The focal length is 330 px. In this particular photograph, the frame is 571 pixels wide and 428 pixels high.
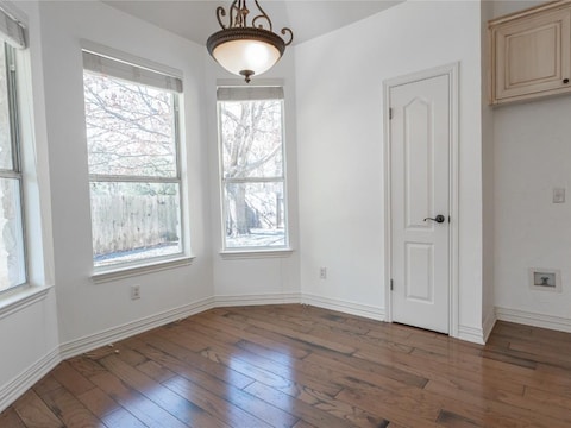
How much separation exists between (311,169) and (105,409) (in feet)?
8.67

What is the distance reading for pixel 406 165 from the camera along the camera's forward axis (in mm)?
2936

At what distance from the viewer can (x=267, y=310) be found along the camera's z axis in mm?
3452

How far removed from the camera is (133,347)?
2686 mm

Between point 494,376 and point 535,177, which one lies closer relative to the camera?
point 494,376

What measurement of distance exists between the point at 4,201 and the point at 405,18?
338cm

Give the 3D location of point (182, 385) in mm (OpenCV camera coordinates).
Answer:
(-668, 1114, 2134)

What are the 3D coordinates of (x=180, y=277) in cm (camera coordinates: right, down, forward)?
(-106, 64, 331)

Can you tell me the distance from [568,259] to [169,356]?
3.33m

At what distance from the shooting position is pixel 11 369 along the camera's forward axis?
79.8 inches

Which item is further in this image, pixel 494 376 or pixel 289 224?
pixel 289 224

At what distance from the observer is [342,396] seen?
6.50 ft

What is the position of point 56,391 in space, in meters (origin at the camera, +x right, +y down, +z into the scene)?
(-1.46, 1.13, 2.09)

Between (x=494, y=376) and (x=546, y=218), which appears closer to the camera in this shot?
(x=494, y=376)

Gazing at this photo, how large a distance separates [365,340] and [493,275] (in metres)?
1.35

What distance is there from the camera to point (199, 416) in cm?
184

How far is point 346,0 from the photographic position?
9.71 feet

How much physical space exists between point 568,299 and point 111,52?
434cm

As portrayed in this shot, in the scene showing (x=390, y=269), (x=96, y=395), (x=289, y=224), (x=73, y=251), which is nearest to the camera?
(x=96, y=395)

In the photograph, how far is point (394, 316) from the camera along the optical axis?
3061 millimetres

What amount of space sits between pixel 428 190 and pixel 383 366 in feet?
4.83

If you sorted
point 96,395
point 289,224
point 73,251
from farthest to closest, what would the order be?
point 289,224, point 73,251, point 96,395

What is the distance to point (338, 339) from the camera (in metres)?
2.76
